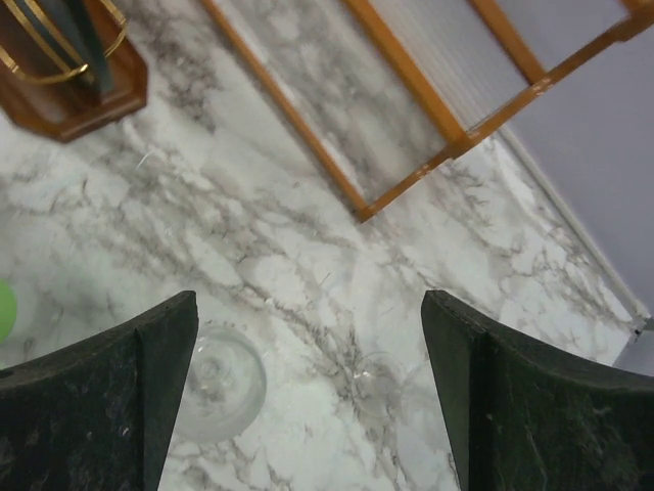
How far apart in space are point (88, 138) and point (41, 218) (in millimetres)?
89

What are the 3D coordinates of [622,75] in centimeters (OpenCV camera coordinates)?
(33.0, -19.3, 44.7)

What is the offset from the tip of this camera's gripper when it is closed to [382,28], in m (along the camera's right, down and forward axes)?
(0.052, -0.201, 0.185)

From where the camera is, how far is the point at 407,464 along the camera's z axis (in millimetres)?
431

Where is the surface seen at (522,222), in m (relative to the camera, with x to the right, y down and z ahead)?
(0.266, -0.034, 0.550)

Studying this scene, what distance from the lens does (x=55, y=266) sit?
36.3 cm

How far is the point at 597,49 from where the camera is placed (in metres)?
0.307

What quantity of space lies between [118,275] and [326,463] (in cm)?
27.6

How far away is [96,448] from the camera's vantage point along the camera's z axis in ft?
0.266

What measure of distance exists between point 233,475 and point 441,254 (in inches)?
13.06

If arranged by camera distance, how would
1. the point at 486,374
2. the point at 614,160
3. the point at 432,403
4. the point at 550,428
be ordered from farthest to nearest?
1. the point at 614,160
2. the point at 432,403
3. the point at 486,374
4. the point at 550,428

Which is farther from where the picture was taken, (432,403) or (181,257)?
(432,403)

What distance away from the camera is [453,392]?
11.5 centimetres

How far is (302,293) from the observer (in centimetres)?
43.2

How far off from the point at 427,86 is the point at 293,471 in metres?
0.379

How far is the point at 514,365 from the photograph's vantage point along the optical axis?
80 millimetres

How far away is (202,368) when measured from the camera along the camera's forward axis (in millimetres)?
386

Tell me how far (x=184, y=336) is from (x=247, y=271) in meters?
0.288

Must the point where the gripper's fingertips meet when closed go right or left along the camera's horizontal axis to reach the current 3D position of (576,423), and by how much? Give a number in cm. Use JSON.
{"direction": "right", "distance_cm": 4.4}

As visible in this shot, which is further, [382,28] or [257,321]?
[257,321]

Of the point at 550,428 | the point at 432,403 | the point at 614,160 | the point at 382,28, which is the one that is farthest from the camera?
the point at 614,160

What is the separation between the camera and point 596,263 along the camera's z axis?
58.1 centimetres

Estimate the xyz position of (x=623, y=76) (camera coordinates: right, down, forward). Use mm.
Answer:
(331, -192, 447)

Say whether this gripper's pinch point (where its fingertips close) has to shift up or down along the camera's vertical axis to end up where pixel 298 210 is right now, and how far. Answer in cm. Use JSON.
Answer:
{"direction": "up", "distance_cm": 6.0}

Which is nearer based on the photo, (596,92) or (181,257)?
(181,257)

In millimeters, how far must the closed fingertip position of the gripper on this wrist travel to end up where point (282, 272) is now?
283

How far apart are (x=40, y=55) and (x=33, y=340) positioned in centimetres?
26.5
